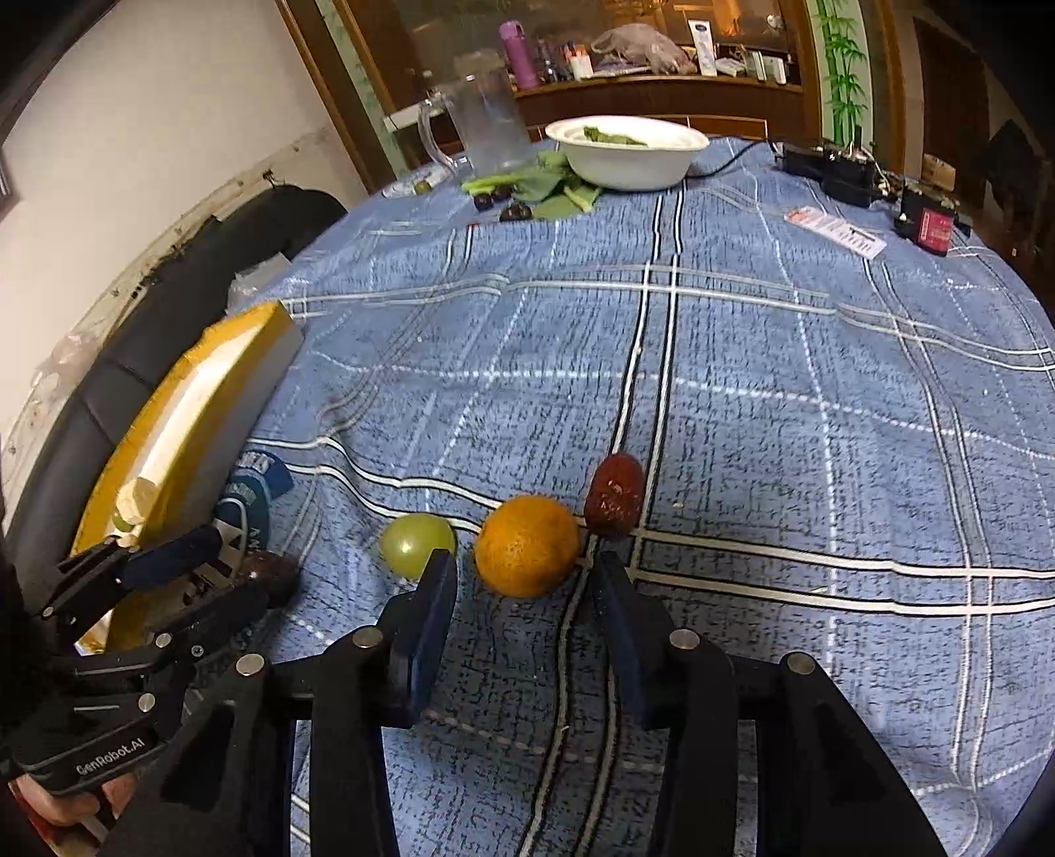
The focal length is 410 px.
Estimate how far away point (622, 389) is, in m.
0.17
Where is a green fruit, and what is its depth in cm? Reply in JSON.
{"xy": [412, 536], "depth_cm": 13.3}
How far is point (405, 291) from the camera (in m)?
0.28
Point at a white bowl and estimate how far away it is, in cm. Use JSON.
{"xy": [606, 165], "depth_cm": 26.9}
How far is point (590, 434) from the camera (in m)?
0.16
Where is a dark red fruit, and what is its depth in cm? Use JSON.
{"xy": [617, 489], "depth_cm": 12.5}
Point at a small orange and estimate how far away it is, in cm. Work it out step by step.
Pixel: (525, 548)
Opposite edges: (475, 546), (578, 546)
Apparent size = 578 - 475 = 103 px
Physical size ~ 3.0 cm
Distance = focal length * physical size / apparent size = 410 * 3.0 / 103 = 11.9 cm
